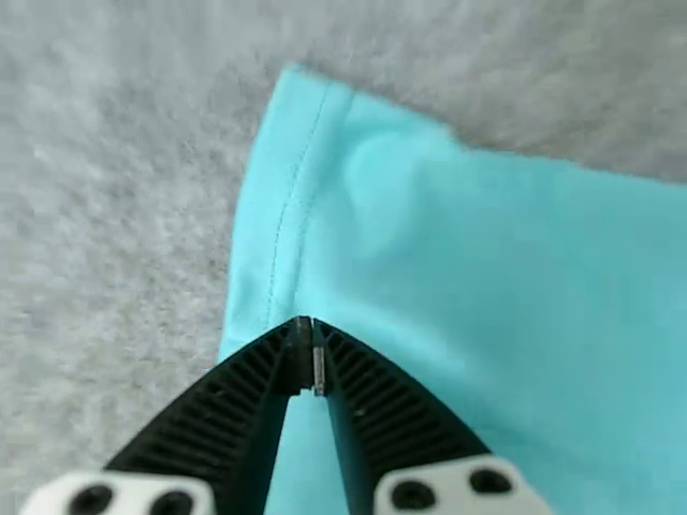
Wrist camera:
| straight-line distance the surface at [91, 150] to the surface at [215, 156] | 33 mm. |
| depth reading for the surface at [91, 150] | 132 mm. |
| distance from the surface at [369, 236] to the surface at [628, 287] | 73 mm. |
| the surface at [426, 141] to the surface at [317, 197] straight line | 33 mm. |
